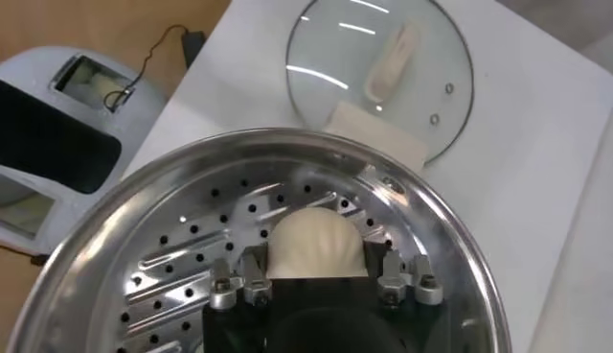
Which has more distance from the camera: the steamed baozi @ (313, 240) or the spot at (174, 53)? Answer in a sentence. As for the spot at (174, 53) and the steamed baozi @ (313, 240), the farther away is the spot at (174, 53).
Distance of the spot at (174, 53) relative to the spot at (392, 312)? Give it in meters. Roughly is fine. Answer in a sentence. The distance from the spot at (392, 312) to the spot at (174, 53) is 1.25 m.
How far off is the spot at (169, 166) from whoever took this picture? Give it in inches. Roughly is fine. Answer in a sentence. Looking through the camera, the spot at (169, 166) is about 9 in away.
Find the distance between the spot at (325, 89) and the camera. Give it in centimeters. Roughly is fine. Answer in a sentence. In camera coordinates, the spot at (325, 89) has a depth of 44 cm.
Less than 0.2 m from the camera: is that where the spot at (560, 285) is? no
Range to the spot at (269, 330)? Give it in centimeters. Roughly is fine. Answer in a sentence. Along the camera's viewing axis, the spot at (269, 330) is 13 cm out.
